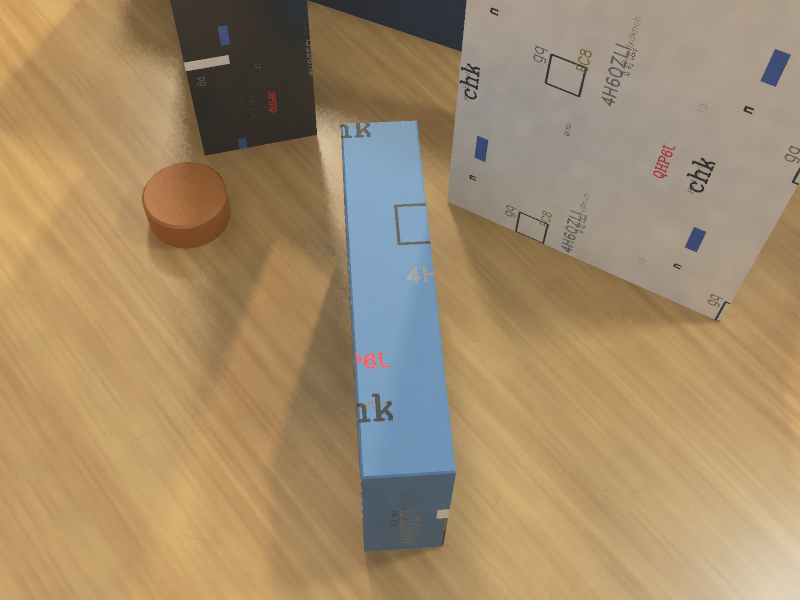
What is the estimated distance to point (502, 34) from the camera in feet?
1.433

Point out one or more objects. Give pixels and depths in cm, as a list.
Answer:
- box (395, 341): 40.6 cm

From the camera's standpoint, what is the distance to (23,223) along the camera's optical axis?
54.0 cm

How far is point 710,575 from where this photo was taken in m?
0.447

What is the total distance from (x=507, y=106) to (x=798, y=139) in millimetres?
131

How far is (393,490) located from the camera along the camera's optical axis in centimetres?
38.8

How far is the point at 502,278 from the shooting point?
527mm

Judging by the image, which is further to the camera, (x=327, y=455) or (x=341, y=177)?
(x=341, y=177)

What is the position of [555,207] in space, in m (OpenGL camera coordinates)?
(0.078, 0.047, -0.510)

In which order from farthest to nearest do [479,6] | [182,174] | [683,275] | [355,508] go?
[182,174] > [683,275] > [355,508] > [479,6]

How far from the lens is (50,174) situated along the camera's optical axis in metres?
0.558

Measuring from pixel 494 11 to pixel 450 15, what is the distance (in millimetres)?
171

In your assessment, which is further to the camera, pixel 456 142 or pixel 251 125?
pixel 251 125

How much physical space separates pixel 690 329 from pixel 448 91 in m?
0.200

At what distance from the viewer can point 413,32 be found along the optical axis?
617 millimetres

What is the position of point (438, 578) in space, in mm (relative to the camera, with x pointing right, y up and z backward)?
(17, -122, -444)

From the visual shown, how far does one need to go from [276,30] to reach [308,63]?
30mm

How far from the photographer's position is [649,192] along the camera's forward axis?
467 millimetres
